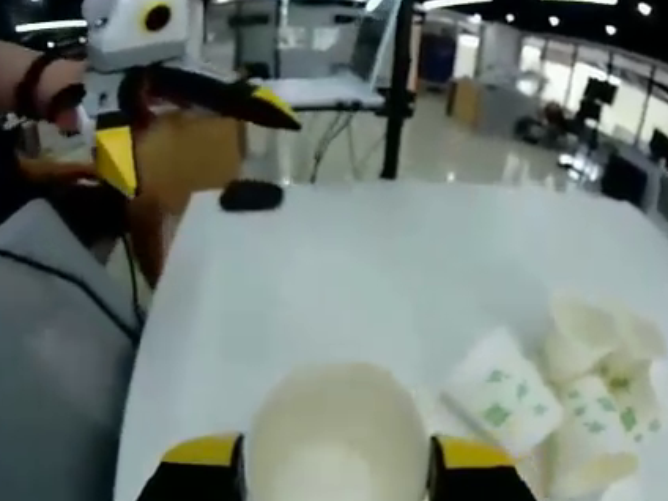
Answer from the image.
camera-to-pixel <278, 30> distance (cm) = 479.8
estimated depth of pixel <591, 399> (cm) = 17.2
estimated depth of pixel <118, 181> (cm) = 15.6
farther item, pixel <237, 35> vs pixel <413, 369> = pixel <237, 35>
farther from viewpoint pixel <519, 155> vs pixel <426, 194> = pixel <519, 155>
Euclidean pixel <413, 369>–pixel <426, 194> (cm) = 37.6
